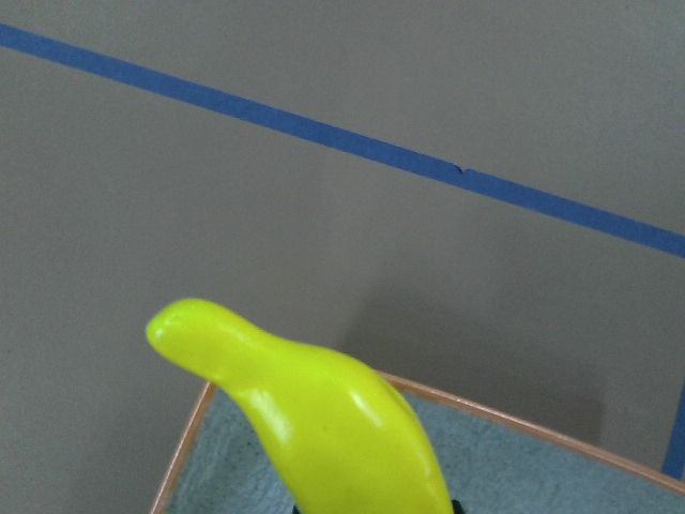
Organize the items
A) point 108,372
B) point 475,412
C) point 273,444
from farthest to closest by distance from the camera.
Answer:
point 108,372, point 475,412, point 273,444

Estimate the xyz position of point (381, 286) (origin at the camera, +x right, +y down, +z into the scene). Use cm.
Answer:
(1.8, 1.3, 23.3)

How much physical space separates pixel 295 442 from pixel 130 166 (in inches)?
6.29

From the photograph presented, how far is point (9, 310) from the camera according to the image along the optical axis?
9.03 inches

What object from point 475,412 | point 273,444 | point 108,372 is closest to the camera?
point 273,444

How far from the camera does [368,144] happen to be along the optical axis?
23.5cm

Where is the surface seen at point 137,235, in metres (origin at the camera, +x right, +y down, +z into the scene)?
(-0.096, -0.011, 0.232)

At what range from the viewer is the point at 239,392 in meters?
0.151

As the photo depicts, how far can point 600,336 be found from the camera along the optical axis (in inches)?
9.22

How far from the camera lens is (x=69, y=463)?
227 mm

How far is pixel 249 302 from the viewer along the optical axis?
0.231 meters

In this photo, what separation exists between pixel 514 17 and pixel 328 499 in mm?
227

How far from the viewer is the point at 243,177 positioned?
23.4 cm

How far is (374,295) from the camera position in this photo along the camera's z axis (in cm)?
23.3

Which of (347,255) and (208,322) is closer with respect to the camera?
(208,322)

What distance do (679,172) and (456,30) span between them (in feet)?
0.417

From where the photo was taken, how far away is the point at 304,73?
0.236 metres

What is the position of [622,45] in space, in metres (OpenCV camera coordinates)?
(0.136, -0.104, 0.240)

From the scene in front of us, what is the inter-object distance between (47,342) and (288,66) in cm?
17.1

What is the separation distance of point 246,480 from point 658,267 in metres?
0.208

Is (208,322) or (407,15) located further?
(407,15)

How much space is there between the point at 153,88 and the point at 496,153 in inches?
6.51

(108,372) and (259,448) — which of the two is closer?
(259,448)
